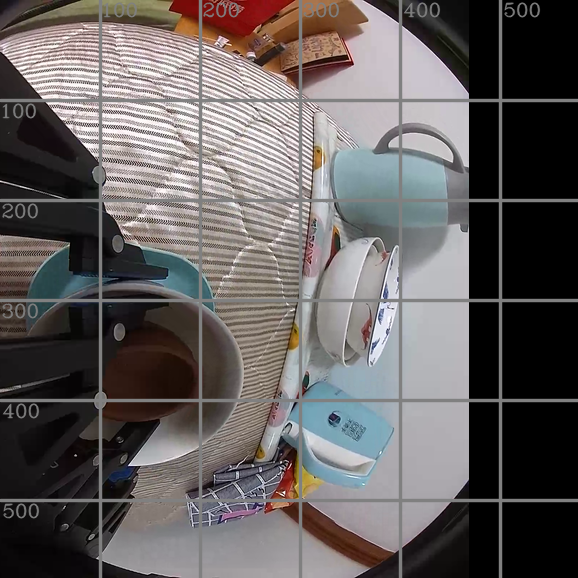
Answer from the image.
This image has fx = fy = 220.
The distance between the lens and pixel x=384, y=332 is 298 millimeters.
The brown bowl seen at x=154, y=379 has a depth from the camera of 126 millimeters.
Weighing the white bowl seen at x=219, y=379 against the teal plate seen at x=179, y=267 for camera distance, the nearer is the white bowl.
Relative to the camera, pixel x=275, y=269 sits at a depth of 251 millimeters.
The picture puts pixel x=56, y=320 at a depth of 79 millimeters.
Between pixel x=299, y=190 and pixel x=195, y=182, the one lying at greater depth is pixel x=299, y=190.
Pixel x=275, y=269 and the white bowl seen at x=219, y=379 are 159 millimeters apart.
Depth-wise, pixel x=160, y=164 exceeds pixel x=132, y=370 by 44 millimeters.
